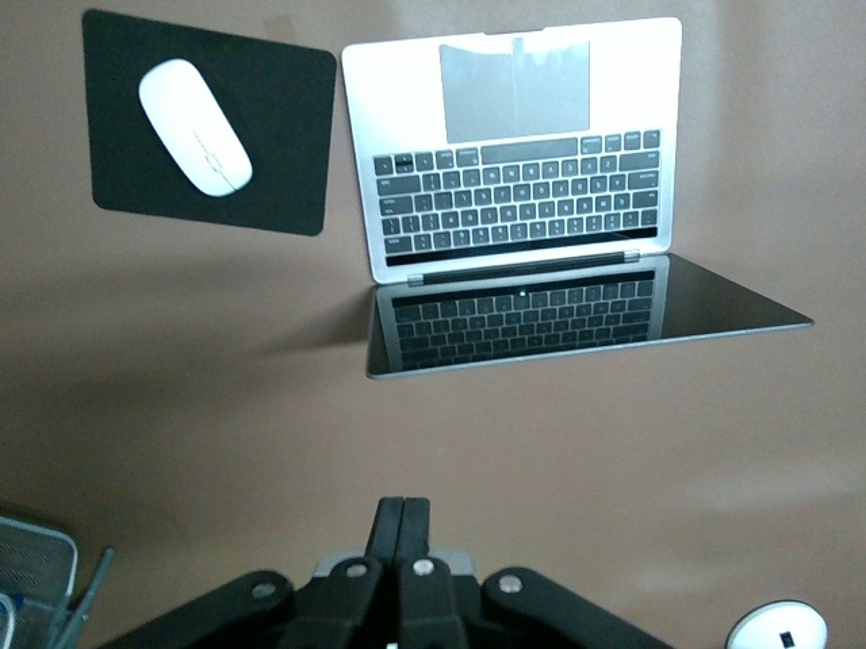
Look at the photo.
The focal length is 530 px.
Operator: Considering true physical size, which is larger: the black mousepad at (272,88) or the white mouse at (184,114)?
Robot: black mousepad
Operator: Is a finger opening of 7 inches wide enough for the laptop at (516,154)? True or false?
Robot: False.
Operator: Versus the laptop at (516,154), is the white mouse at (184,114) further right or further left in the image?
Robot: left
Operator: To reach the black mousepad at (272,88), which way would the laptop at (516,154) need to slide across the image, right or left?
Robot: left
